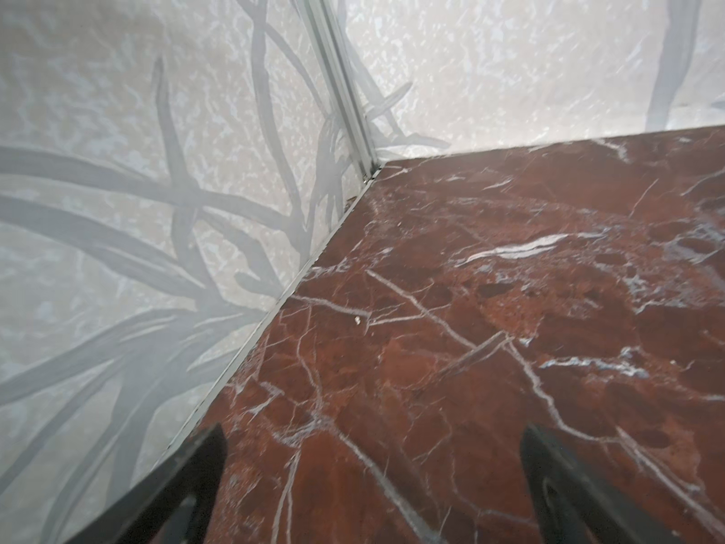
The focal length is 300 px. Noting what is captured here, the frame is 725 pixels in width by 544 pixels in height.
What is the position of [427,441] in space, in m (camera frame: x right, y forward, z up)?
(0.041, 0.190, -0.099)

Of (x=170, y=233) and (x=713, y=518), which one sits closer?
(x=713, y=518)

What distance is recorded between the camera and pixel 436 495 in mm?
170

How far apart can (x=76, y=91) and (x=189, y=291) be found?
0.584 feet

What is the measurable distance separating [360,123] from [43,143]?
14.92 inches

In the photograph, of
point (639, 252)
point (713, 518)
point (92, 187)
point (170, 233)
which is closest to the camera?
point (713, 518)

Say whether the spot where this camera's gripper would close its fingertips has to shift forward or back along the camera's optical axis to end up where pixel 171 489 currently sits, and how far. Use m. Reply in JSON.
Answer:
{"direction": "back", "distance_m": 0.022}

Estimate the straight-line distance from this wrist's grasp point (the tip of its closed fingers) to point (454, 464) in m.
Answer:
0.111

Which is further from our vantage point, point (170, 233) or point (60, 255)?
point (170, 233)

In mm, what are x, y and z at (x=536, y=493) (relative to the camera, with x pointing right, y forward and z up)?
(49, 85, -59)

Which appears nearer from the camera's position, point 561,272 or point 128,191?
point 561,272

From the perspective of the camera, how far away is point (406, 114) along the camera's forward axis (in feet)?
1.541

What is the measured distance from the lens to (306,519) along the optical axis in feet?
0.609

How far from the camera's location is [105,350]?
0.275m

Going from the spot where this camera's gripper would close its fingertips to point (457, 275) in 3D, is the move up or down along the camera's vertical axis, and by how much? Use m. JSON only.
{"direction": "up", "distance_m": 0.048}

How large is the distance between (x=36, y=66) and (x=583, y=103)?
52.7cm

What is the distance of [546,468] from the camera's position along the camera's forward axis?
0.079 m

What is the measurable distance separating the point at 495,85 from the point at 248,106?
0.314m

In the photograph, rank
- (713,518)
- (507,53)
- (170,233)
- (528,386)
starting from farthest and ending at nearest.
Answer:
(507,53), (170,233), (528,386), (713,518)

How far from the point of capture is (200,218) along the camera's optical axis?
0.331 metres

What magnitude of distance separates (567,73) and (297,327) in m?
0.412

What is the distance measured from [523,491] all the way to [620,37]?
41.9 centimetres

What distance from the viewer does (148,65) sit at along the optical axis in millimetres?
283

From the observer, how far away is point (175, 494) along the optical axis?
2.91 inches

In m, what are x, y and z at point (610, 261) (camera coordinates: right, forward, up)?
(0.194, 0.231, 0.008)

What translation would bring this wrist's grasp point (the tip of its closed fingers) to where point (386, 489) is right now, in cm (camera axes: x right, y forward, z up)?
(1.2, 8.6, -7.0)

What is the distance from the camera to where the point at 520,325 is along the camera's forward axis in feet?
0.726
